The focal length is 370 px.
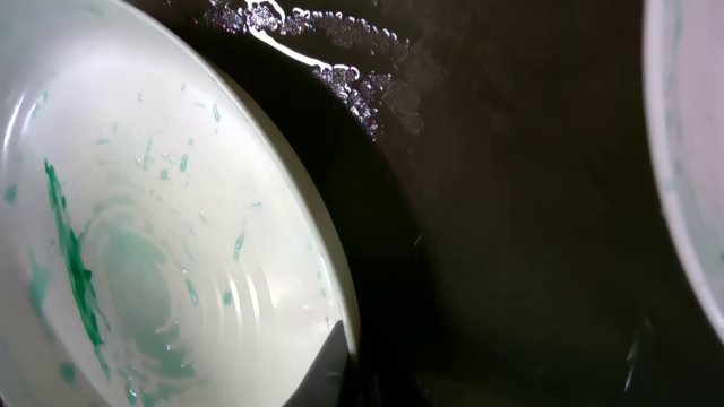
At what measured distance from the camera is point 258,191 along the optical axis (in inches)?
3.97

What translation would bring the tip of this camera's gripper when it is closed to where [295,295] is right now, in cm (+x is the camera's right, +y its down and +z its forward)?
(-1.8, -0.8, 0.9)

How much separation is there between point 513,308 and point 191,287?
0.323 ft

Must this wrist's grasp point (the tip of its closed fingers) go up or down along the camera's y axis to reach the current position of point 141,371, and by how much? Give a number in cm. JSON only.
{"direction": "down", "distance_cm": 3.3}

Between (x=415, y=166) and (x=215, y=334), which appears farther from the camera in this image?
(x=215, y=334)

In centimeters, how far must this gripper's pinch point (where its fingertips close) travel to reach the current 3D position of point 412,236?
3.0

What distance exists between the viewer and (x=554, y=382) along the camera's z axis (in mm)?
84

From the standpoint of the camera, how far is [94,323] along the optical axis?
5.95 inches

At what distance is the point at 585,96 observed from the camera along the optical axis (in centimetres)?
7.0

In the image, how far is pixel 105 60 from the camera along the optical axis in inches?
4.46

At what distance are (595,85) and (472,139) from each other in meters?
0.024

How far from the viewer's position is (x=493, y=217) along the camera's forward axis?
0.267ft

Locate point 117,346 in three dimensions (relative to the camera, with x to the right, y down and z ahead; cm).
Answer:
(-9.9, 5.9, 14.8)

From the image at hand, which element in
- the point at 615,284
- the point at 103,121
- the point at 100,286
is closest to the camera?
the point at 615,284

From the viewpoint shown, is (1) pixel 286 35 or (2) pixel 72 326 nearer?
(1) pixel 286 35

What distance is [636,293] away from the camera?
0.242 ft

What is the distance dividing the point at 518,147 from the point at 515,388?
0.058 meters

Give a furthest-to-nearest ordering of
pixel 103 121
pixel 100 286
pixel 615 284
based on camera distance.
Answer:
1. pixel 100 286
2. pixel 103 121
3. pixel 615 284

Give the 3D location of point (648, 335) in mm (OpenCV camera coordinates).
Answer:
(60, 27, 75)

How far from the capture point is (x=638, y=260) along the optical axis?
2.85 inches

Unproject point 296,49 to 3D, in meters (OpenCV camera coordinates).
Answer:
(-0.015, -0.038, 0.091)

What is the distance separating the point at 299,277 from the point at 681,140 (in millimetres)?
89

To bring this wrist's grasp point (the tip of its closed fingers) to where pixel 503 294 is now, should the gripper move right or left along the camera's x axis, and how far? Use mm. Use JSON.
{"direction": "right", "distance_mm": 34}

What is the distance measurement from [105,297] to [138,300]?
2.0cm

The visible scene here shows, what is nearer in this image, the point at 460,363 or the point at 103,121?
the point at 460,363

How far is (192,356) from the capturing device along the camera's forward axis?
0.130 meters

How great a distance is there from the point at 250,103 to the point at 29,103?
0.340 feet
